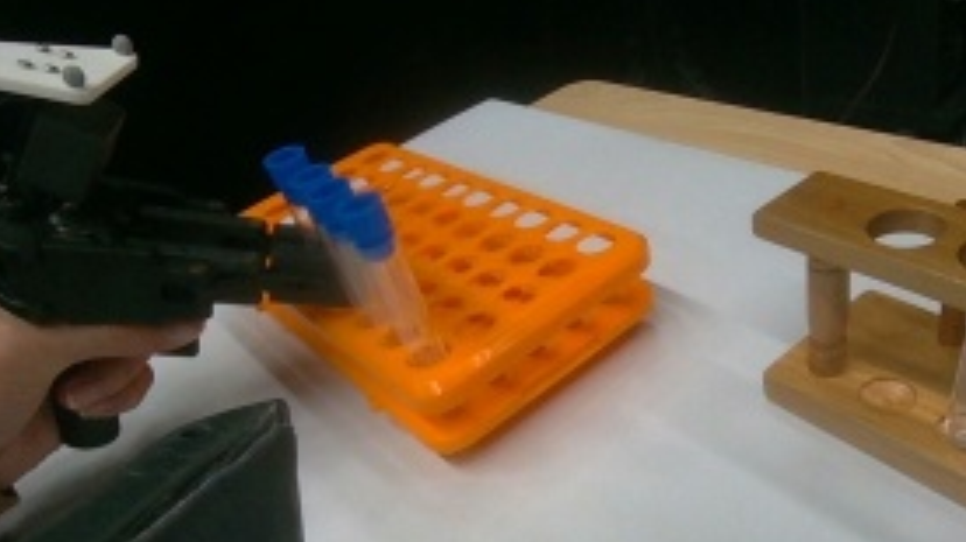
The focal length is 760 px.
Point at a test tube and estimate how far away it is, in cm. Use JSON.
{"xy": [351, 218], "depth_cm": 24.6}
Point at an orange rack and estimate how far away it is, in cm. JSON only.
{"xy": [526, 267], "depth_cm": 32.6}
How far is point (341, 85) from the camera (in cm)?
115.9
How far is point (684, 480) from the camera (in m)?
0.283
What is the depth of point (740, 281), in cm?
37.0
